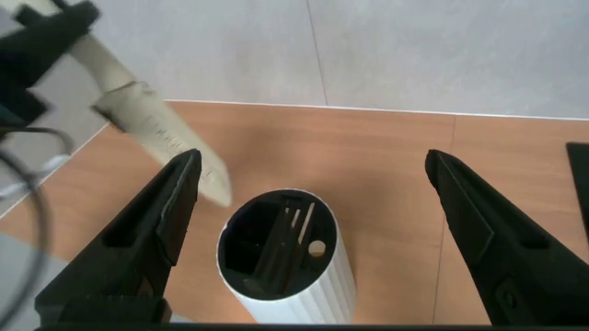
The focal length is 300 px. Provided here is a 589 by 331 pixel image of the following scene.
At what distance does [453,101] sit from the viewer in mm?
668

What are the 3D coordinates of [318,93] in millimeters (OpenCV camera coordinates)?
(66, -193, 790)

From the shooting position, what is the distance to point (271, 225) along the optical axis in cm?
39.0

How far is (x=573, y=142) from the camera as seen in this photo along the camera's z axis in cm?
57.8

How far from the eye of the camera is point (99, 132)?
3.404ft

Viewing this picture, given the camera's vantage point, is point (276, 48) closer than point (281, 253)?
No

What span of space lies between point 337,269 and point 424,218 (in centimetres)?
28.6

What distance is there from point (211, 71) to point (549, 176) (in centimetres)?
84.7

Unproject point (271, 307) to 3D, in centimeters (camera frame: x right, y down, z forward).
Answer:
(-2.3, 14.9, 31.6)

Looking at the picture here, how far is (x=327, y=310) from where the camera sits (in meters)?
0.35

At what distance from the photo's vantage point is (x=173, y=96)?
1030mm

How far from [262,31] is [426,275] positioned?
2.046 ft

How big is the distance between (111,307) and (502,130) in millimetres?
762

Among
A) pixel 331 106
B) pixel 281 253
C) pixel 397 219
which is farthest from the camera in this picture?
pixel 331 106

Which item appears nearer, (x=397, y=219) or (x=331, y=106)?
(x=397, y=219)

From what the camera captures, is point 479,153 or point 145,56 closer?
point 479,153

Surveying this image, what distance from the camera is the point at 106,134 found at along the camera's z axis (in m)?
1.05

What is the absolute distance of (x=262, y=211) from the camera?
15.63 inches

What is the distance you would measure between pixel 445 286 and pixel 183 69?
34.43 inches

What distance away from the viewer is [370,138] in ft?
2.39

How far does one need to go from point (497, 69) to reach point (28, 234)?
120.7 centimetres

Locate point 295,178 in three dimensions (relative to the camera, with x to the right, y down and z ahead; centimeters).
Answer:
(0.5, 3.0, 71.4)

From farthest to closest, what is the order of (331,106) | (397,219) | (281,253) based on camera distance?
(331,106) → (397,219) → (281,253)
